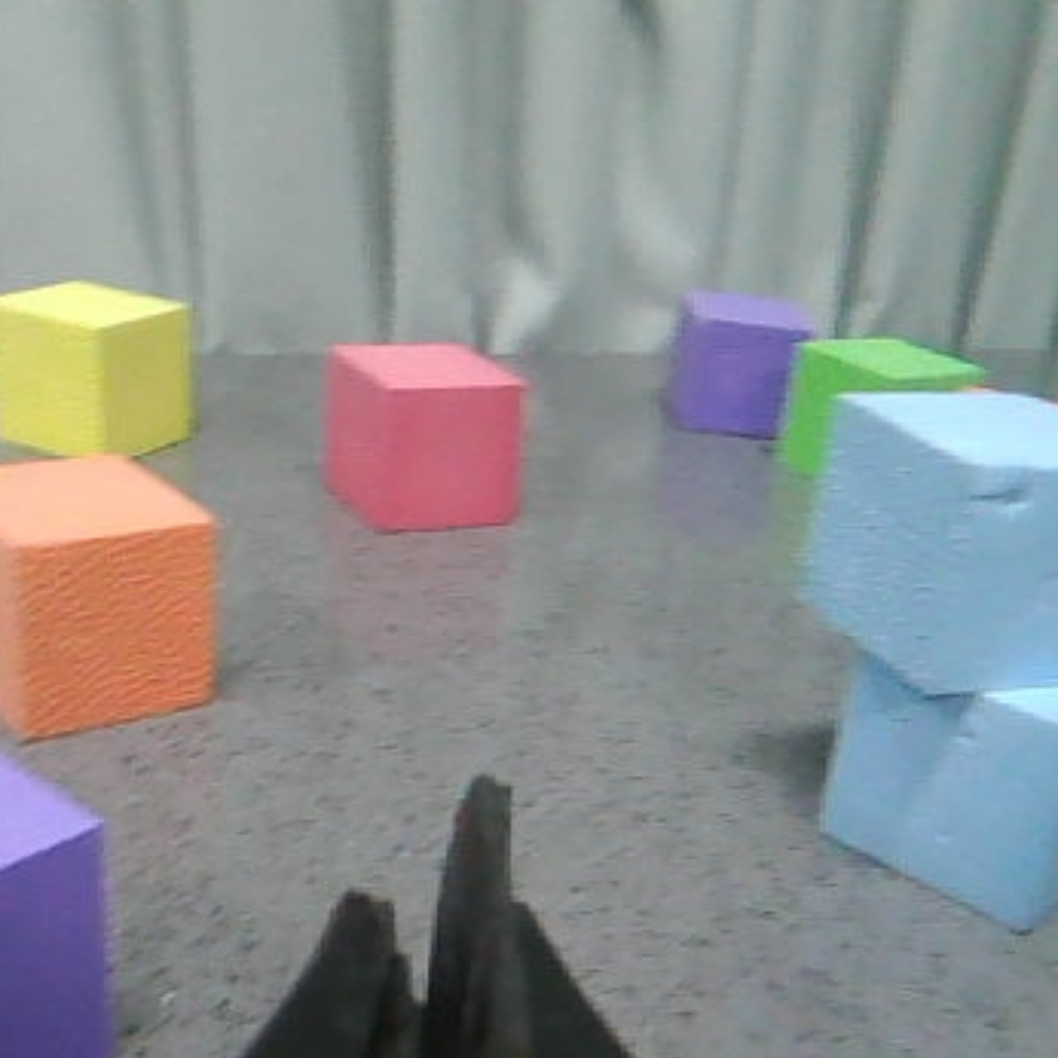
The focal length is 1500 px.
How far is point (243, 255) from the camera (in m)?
0.801
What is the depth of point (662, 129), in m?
0.877
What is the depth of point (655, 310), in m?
0.921
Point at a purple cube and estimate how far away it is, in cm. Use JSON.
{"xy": [735, 350], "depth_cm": 75.7}
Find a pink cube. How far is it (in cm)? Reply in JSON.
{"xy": [423, 414], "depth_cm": 57.9}
